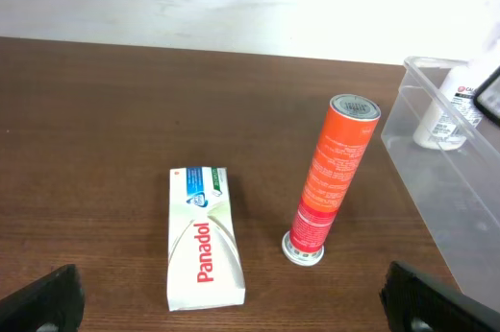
[request] How far to the left or right of where the gripper is pointing is the white Panadol box at pixel <204, 266> in cm? No need to be exact. Answer in JSON. Count left as positive.
[reply] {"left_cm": 2}
[request] need to line the fingers up with the white Calamol bottle at pixel <437, 135>, which way, left or right? Answer in JSON.
[reply] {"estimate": "right"}
[request] what depth is the white Panadol box at pixel <204, 266> at
(Unit: cm) No need to be exact. Answer in JSON.
[reply] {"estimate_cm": 21}
